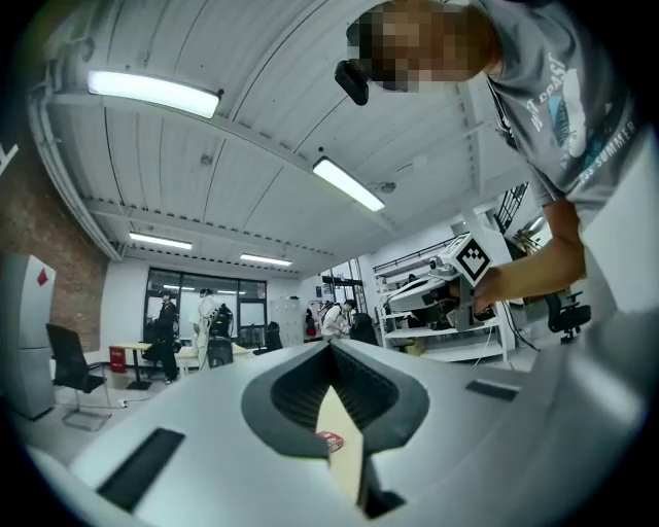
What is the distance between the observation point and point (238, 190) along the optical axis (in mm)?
1762

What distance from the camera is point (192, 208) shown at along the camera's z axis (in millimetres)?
1776

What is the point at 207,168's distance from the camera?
4.381 feet

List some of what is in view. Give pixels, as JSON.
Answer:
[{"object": "red can", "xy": [327, 440]}]

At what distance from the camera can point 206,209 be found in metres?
1.88
